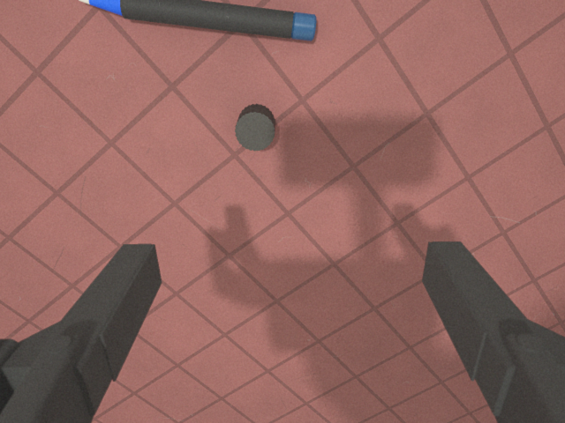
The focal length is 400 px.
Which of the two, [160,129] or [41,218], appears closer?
[160,129]

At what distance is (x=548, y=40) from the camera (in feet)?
0.725

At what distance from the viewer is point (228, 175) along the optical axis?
256mm

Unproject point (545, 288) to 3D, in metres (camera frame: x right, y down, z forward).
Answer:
(0.197, 0.058, 0.300)

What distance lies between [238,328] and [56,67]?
0.706 ft

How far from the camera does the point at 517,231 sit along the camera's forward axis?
10.91 inches

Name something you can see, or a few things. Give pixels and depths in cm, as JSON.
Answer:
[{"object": "marker", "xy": [215, 17], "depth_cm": 20.2}, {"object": "cap", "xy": [255, 127], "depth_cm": 22.0}]

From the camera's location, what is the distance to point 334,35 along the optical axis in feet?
0.717

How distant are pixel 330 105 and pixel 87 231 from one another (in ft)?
0.596

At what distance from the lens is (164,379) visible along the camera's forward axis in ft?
1.115

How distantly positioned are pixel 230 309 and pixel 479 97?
22.2cm

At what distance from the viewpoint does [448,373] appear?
341mm

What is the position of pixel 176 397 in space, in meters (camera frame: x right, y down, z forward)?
(-0.093, 0.162, 0.350)

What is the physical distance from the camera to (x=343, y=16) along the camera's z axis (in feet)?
0.703

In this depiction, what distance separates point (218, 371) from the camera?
13.24 inches

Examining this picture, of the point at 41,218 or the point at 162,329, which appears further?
the point at 162,329

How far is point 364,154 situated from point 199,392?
0.816 feet

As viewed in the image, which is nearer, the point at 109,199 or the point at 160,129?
the point at 160,129
